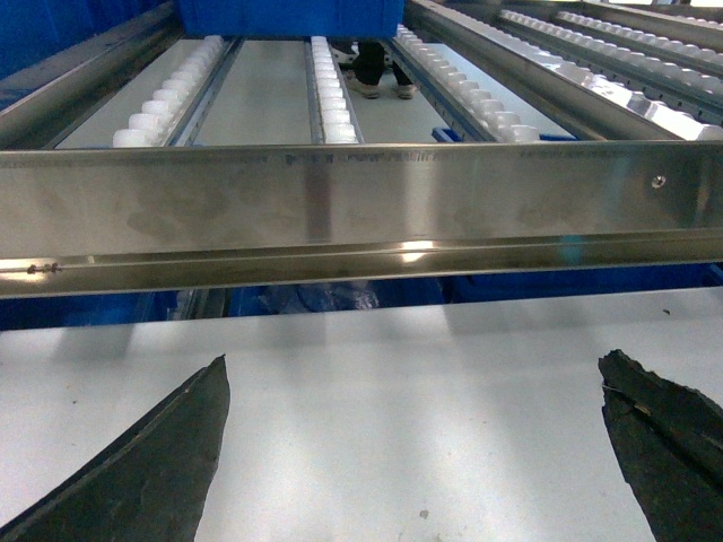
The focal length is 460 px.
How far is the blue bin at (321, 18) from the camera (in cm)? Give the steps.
Real size ~ 32.2 cm
Edges: (182, 18), (401, 18)
Size in the image = 401 - 182 = 219 px
Depth = focal length * real size / size in the image = 460 * 32.2 / 219 = 67.6 cm
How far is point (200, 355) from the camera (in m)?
0.359
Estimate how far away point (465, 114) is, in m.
0.440
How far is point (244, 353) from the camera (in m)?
0.362
